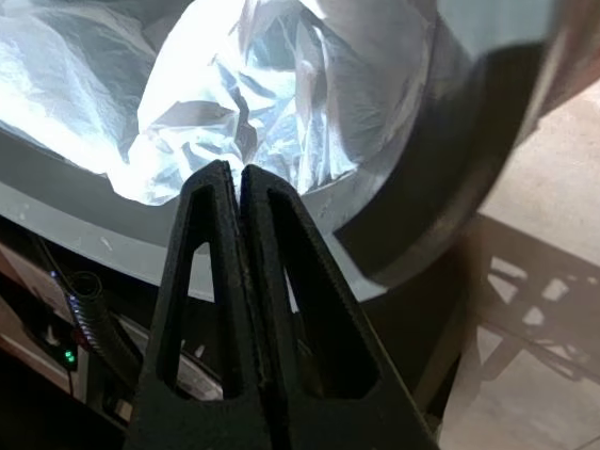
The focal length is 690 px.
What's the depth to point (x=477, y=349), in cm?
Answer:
That's 78.7 cm.
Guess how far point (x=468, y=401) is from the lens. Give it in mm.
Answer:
That's 915 mm.
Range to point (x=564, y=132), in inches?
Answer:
18.5 in.
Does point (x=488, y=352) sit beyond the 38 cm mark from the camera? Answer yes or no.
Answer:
yes
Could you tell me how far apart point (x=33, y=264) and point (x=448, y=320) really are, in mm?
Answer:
Straight line: 362 mm.
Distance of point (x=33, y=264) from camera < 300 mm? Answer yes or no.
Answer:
no
